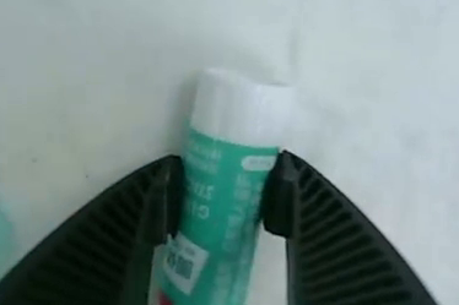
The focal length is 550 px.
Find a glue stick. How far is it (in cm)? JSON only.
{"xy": [233, 113], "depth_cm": 12.6}
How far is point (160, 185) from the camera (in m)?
0.12
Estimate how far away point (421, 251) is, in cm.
15.2
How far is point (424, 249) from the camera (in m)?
0.15
